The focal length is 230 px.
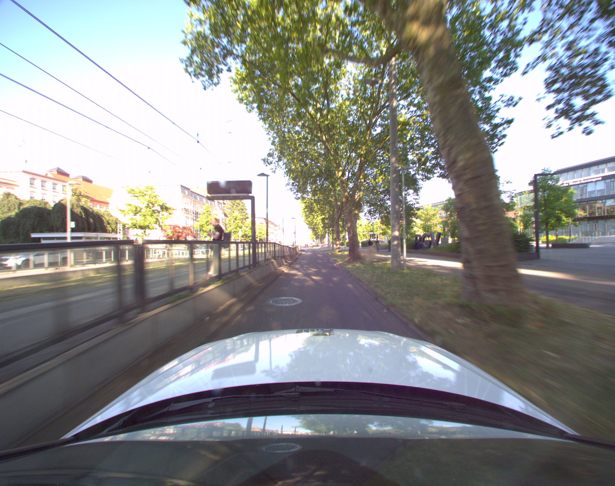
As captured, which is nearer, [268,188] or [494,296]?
[494,296]

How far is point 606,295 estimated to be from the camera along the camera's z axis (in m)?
4.80

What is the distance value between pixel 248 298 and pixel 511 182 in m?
24.9

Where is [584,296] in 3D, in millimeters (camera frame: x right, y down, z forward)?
(5691, 1142, 4809)

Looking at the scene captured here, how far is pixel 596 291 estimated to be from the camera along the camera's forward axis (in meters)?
5.23

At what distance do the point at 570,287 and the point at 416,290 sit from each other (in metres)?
3.74

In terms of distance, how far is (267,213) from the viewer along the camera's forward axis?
1194 cm

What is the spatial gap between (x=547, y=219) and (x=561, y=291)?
79.5 ft

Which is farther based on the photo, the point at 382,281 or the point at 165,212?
the point at 165,212

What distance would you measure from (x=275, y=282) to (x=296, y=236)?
2051 centimetres

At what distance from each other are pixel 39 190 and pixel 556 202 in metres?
110

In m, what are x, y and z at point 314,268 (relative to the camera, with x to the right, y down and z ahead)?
(0.20, 1.68, 14.50)

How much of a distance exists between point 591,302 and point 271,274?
9.40 m

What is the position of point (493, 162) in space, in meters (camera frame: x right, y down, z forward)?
(3.09, -1.33, 3.92)

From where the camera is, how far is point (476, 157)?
3.76 m

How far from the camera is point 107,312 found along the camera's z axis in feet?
8.13

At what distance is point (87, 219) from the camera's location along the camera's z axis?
3563cm

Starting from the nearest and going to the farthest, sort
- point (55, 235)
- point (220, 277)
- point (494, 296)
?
point (494, 296)
point (220, 277)
point (55, 235)

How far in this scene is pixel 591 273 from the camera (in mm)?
7646

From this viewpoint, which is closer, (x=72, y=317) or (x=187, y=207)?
(x=72, y=317)

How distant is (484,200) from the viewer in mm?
3744

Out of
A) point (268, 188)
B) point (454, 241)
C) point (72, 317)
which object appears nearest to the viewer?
point (72, 317)

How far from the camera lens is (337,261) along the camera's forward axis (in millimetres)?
17962
